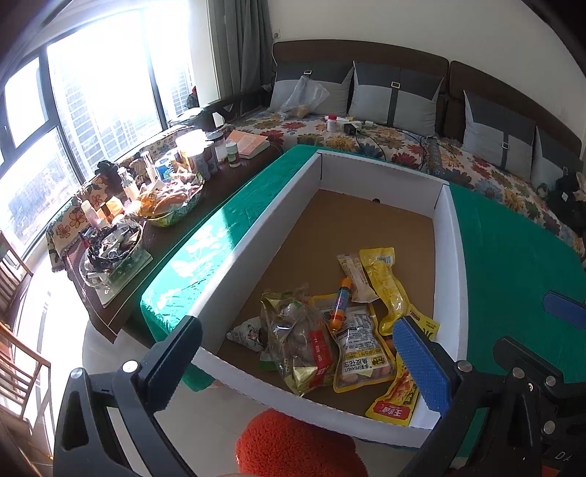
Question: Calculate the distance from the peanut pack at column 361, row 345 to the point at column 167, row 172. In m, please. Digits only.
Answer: 0.841

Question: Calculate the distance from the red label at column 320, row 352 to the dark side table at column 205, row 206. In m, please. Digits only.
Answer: 0.588

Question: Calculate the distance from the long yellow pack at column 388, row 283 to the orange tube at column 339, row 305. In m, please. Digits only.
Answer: 0.097

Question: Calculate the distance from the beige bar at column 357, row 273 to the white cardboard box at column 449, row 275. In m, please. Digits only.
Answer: 0.152

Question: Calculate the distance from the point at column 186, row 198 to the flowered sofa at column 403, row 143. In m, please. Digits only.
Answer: 1.013

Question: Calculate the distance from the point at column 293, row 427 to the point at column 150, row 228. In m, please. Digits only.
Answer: 0.675

